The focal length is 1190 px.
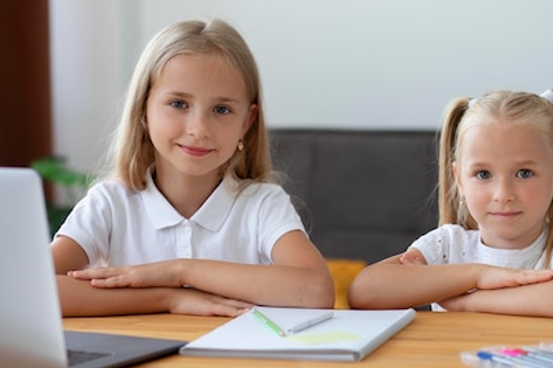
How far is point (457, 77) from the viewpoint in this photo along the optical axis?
12.9ft

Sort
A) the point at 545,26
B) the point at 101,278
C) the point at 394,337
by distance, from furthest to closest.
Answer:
1. the point at 545,26
2. the point at 101,278
3. the point at 394,337

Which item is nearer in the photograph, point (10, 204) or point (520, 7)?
point (10, 204)

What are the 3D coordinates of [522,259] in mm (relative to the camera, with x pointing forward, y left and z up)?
(1872, -391, -120)

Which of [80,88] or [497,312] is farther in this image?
[80,88]

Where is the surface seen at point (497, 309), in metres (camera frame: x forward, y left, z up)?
(1.63, -0.31, -0.17)

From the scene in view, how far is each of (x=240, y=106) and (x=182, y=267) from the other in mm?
332

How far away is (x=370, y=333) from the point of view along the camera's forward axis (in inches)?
54.9

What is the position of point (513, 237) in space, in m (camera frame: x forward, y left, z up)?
(1.86, -0.38, -0.08)

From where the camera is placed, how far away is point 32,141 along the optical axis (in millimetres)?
4151

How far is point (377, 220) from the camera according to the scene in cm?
358

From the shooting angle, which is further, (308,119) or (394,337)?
(308,119)

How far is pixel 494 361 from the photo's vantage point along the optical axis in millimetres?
1232

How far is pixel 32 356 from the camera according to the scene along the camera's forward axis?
1.23 m

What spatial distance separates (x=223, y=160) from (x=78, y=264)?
29 centimetres

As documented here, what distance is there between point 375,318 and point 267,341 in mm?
193

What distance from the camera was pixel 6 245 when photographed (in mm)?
1216

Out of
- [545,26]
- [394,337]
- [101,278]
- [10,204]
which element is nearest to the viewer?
[10,204]

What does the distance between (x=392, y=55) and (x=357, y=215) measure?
27.3 inches

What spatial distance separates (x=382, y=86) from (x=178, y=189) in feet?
7.15

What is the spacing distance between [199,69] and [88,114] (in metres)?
2.58

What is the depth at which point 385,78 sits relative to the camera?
404 cm

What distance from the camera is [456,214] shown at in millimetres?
2009
